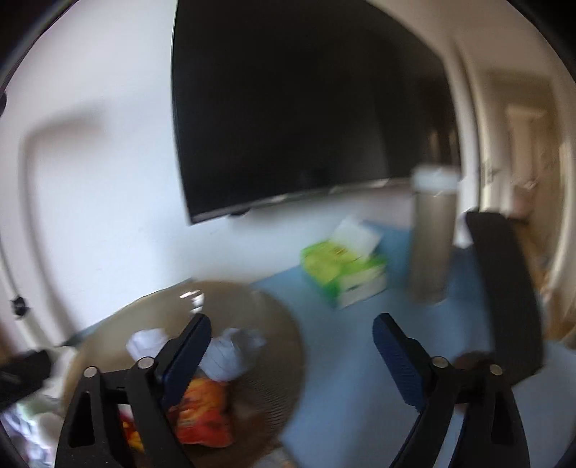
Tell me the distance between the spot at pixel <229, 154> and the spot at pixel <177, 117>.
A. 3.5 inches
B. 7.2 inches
A. 3.5 inches
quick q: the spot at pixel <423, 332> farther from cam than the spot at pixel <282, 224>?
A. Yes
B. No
B. No
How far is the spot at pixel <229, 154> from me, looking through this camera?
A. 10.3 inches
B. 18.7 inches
A. 10.3 inches
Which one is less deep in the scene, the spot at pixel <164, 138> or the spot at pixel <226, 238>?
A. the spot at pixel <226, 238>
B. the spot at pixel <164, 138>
B. the spot at pixel <164, 138>
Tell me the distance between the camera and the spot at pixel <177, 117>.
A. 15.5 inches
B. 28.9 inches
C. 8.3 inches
C. 8.3 inches
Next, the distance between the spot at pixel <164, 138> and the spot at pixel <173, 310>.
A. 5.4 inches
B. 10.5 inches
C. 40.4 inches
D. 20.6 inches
B. 10.5 inches
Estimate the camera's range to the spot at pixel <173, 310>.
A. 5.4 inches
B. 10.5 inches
B. 10.5 inches
